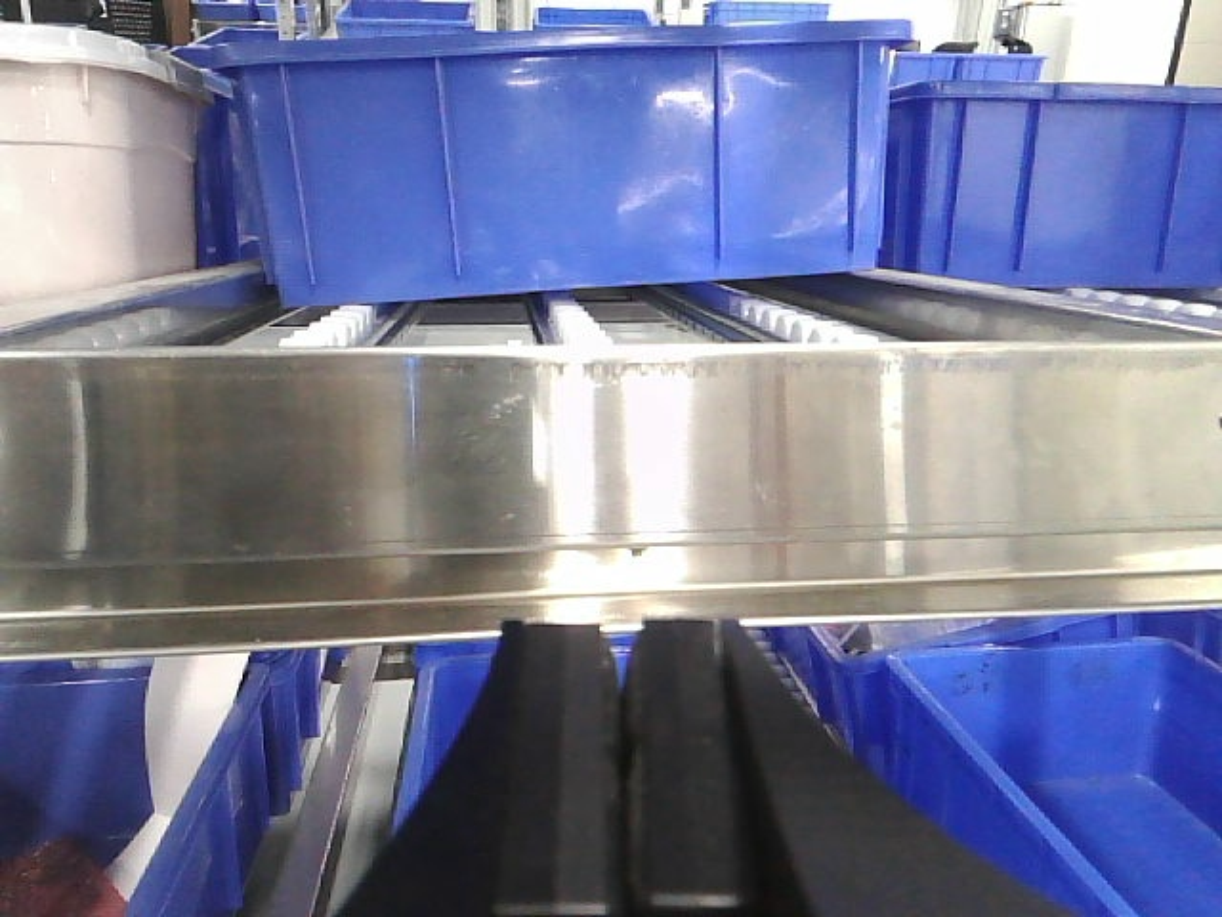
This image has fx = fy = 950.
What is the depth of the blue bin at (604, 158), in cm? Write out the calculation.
True size ≈ 41.7 cm
Edge pixels: (258, 175), (880, 145)
Size in pixels = √((880 − 258)² + (175 − 145)²) = 623 px
Depth = focal length × true size ÷ size in pixels = 950 × 41.7 ÷ 623 = 63.6 cm
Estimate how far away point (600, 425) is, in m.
0.301
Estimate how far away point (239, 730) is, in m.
0.769
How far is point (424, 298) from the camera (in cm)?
65.6
